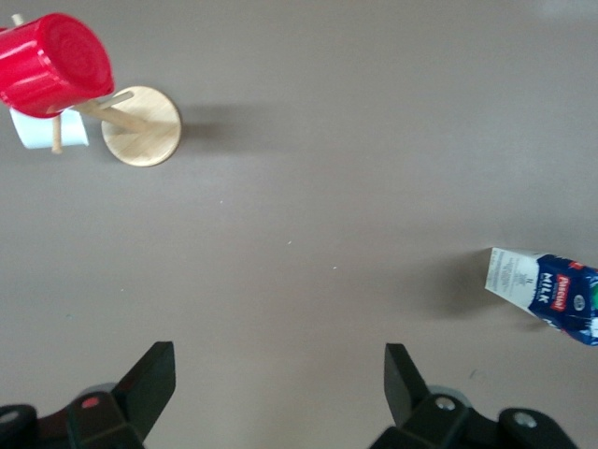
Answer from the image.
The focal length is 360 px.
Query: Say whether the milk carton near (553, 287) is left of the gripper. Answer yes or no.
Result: No
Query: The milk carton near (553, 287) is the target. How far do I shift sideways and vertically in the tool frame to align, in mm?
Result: Right by 330 millimetres / down by 39 millimetres
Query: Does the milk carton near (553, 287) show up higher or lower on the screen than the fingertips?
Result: Higher
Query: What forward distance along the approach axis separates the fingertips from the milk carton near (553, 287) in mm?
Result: 291 millimetres
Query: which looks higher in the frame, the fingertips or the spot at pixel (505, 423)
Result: The fingertips
